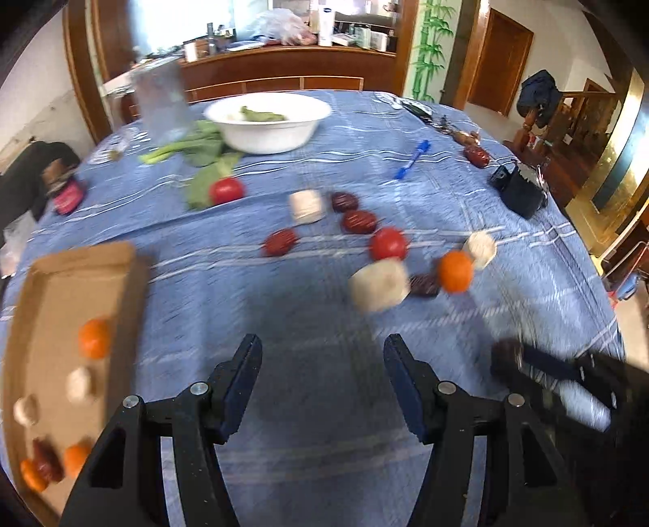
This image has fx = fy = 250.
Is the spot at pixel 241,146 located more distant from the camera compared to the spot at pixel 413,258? yes
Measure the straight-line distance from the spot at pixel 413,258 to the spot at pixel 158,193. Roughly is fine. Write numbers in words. twenty-eight centimetres
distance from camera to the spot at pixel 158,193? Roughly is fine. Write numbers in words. twenty-three centimetres
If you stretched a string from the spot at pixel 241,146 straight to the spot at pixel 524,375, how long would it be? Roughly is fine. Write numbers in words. thirty-three centimetres
